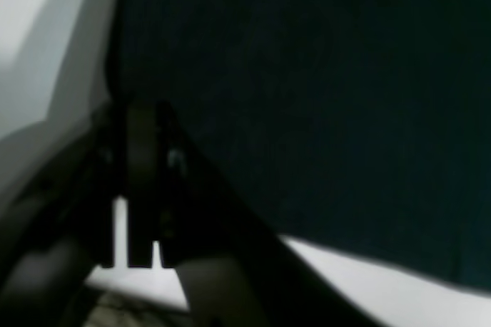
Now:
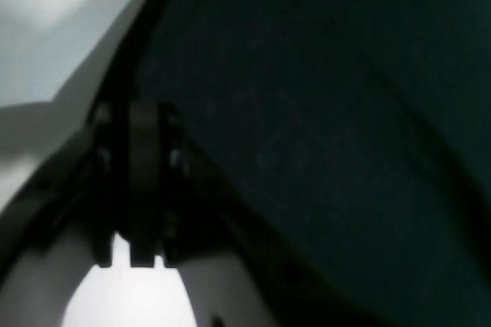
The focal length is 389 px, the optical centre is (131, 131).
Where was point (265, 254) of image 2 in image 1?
on the gripper
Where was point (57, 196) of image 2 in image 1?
on the gripper
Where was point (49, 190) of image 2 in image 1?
on the gripper
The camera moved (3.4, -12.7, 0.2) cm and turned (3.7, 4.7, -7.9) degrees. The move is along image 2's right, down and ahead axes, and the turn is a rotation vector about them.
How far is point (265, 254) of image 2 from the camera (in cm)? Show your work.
Same point in image 1: it moves with the camera, so can't triangulate
Depth by eye ≈ 6.5 cm
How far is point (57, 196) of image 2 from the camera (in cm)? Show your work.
Same point in image 1: it moves with the camera, so can't triangulate
Depth by eye ≈ 8.0 cm
